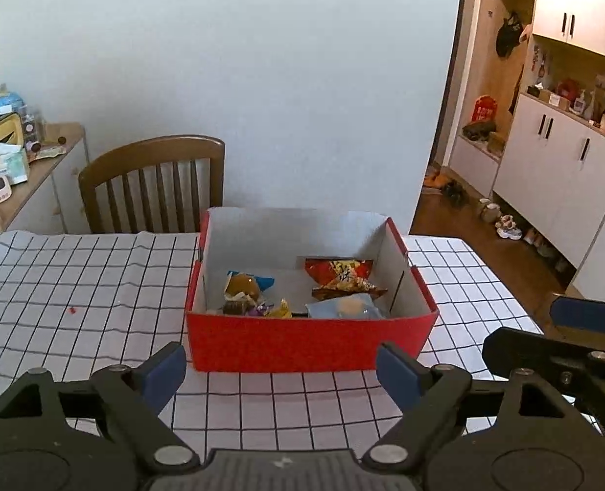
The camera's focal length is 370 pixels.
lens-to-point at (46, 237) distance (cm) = 58.6
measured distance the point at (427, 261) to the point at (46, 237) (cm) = 73.4
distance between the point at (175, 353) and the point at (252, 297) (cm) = 34.1
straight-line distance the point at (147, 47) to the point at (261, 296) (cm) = 94.4
